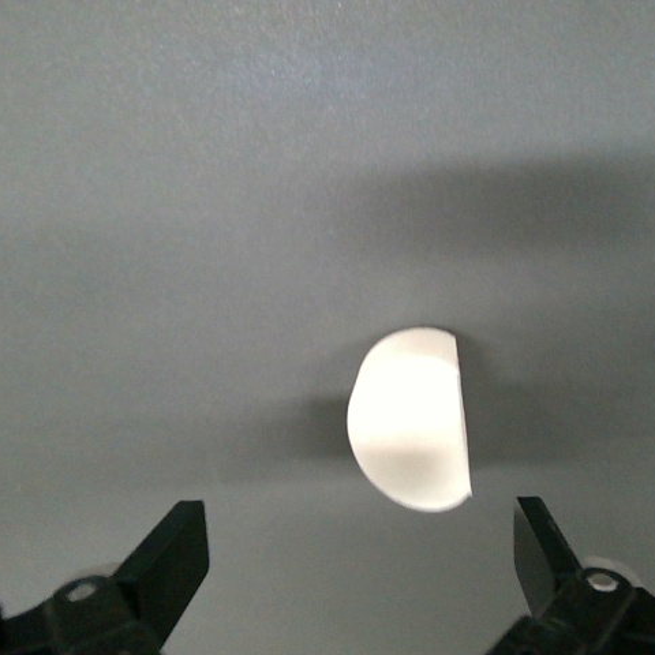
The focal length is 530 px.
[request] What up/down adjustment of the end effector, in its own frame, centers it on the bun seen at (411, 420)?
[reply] Up by 0.028m.
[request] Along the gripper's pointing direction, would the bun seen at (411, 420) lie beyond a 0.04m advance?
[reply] No.
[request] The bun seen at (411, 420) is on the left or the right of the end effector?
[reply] Right.
